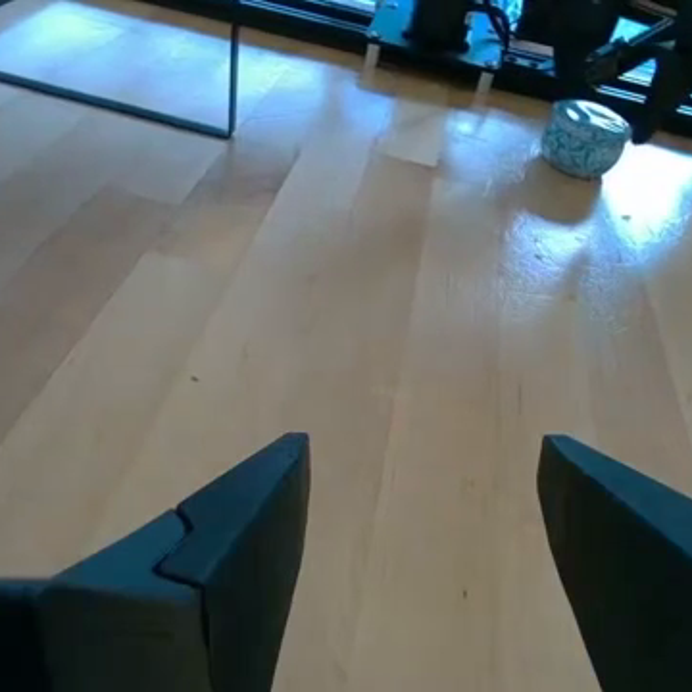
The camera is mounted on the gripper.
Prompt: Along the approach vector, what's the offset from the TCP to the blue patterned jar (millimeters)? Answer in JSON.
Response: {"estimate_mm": 396}

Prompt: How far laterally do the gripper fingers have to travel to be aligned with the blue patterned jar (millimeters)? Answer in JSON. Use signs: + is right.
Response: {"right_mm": 154}

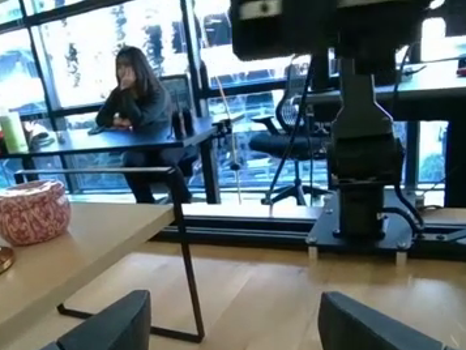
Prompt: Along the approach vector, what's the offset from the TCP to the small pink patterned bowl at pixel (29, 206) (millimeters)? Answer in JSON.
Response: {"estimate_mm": 221}

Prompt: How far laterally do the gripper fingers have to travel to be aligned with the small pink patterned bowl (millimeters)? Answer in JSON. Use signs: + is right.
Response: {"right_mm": -140}

